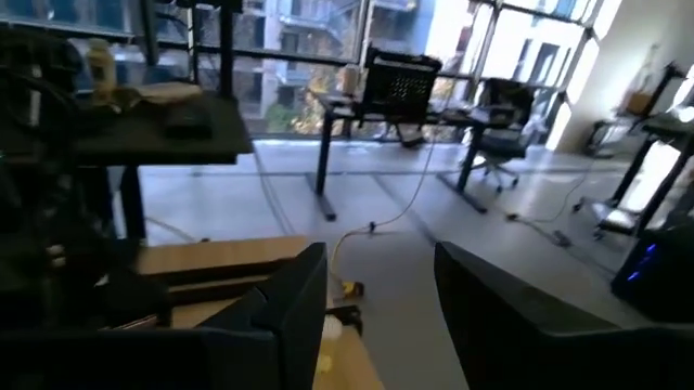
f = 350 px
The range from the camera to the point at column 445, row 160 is 391.3 cm.
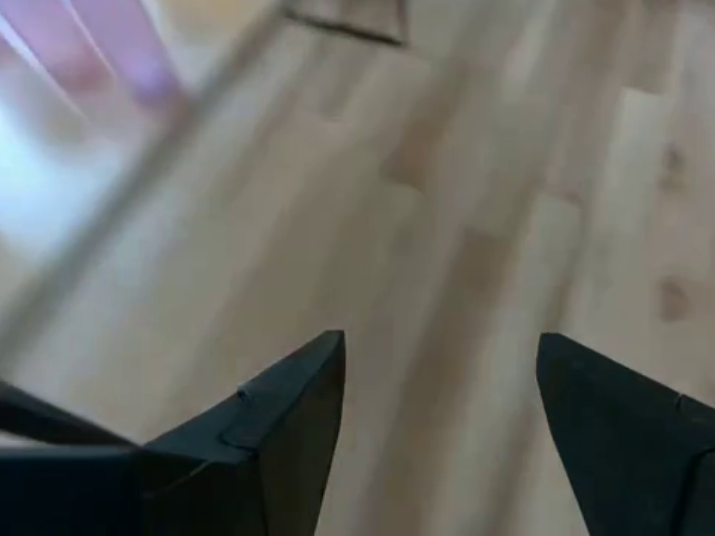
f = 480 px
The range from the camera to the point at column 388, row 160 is 38.8 cm.
